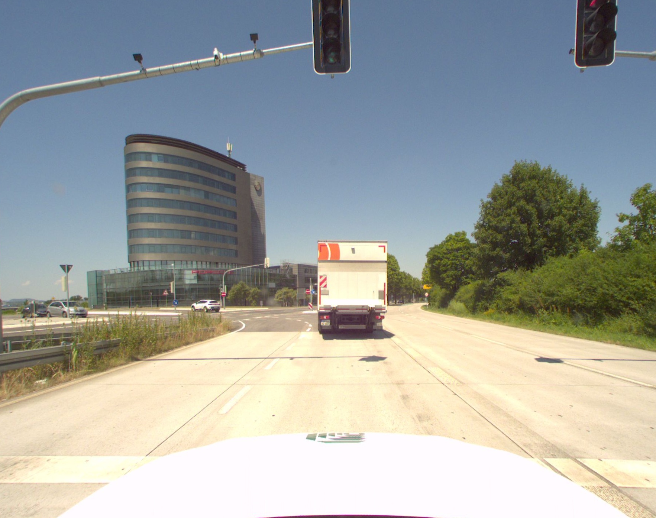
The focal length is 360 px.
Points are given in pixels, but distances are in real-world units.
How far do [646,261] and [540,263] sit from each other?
45.9ft

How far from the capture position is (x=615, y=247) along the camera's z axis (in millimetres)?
19939

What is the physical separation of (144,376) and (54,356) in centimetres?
184

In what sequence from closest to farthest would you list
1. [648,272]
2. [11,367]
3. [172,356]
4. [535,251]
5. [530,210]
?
[11,367] < [172,356] < [648,272] < [530,210] < [535,251]

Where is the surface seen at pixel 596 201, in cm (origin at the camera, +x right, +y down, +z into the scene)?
(2222, -462, 3031)

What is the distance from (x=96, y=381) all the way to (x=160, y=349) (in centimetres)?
376

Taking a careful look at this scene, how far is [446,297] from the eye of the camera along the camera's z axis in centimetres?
5441

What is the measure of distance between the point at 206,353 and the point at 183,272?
73128 millimetres

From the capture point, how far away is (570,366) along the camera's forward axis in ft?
25.8

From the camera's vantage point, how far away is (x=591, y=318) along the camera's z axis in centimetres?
1757

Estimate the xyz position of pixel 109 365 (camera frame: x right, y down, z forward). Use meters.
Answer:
(-5.08, 2.44, 8.19)

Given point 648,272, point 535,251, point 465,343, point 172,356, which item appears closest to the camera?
point 172,356

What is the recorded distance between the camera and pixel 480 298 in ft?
114

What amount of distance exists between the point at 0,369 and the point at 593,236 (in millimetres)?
36558

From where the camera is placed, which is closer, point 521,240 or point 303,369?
point 303,369

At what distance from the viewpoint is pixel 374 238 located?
1288 cm

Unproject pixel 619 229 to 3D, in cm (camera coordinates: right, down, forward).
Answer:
(1580, -151, 1969)

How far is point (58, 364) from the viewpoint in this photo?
755 cm

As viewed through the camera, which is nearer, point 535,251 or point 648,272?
point 648,272

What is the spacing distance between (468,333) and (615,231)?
37.0 ft

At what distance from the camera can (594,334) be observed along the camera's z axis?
1406cm

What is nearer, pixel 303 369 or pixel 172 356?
pixel 303 369

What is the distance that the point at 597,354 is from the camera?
31.9 ft
